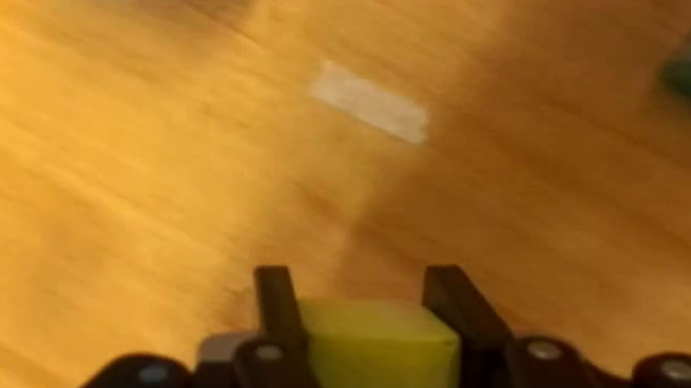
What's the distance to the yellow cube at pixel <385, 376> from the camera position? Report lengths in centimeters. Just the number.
14.1
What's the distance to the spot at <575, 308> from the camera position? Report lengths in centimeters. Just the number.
27.8
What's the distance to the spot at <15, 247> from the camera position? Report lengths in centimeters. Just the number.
30.7
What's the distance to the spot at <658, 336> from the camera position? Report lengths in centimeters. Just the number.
27.7
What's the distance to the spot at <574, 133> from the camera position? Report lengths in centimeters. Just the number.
27.1
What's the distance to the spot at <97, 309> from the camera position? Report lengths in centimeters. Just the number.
30.5
